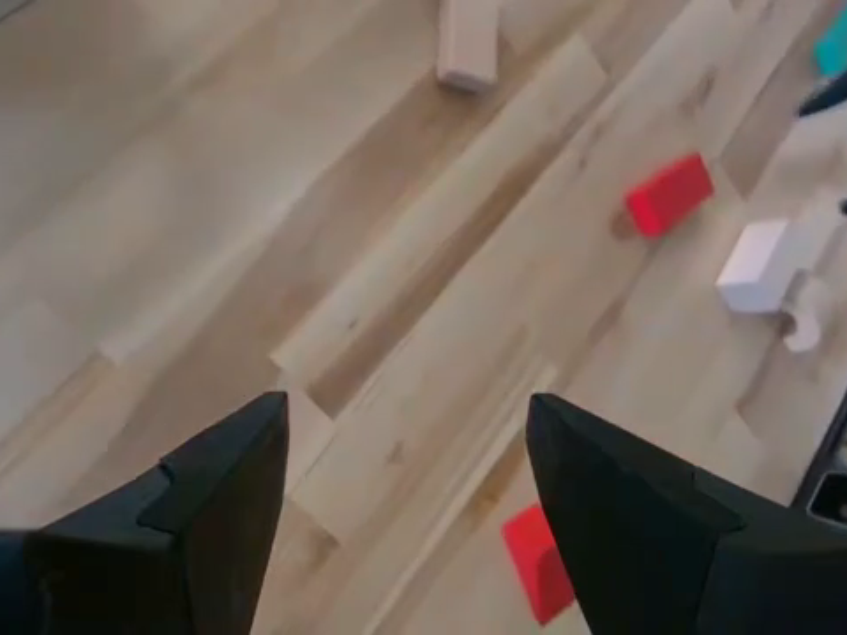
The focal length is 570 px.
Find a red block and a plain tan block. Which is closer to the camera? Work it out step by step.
Red block: at (669, 194), depth ≈ 35.7 cm
Plain tan block: at (464, 67), depth ≈ 30.2 cm
Compare the depths: 30.2 < 35.7
Closer to the camera: plain tan block
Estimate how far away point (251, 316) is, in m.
0.266
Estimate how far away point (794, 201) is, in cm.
43.3
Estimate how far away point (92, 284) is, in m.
0.240
